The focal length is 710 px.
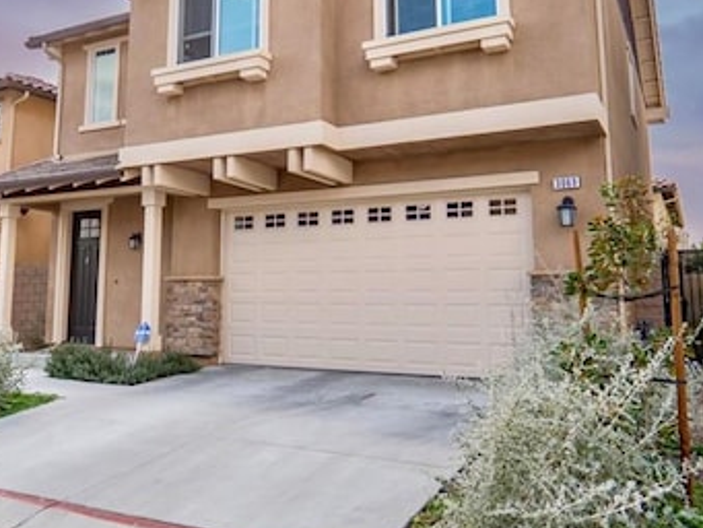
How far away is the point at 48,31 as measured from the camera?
13.9m

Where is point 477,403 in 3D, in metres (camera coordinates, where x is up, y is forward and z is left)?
(-1.00, 5.45, -0.90)

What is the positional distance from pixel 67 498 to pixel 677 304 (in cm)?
490

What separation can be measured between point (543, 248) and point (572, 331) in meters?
4.54

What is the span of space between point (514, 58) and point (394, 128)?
1.80m

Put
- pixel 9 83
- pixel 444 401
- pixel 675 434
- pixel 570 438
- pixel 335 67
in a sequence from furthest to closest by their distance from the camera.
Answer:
pixel 9 83, pixel 335 67, pixel 444 401, pixel 675 434, pixel 570 438

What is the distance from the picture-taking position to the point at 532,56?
9.24m

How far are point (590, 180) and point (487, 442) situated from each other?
6253mm

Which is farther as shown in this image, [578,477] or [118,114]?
[118,114]

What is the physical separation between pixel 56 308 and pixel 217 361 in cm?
420

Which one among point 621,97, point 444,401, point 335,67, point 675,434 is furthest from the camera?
point 621,97

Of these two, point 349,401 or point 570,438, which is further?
point 349,401

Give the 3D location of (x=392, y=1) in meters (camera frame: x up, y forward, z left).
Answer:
(3.78, 10.04, -0.59)

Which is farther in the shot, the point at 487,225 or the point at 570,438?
the point at 487,225

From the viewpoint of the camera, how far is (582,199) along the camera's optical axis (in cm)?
969

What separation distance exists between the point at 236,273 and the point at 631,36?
975 centimetres

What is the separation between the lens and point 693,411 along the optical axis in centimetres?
601

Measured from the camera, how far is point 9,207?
13676mm

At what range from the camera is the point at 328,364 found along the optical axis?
1121 cm

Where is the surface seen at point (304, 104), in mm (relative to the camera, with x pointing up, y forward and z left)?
(2279, 9960, 681)

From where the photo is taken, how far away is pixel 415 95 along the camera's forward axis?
980cm

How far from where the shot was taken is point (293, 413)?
8.13m

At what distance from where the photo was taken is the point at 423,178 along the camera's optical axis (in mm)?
10549
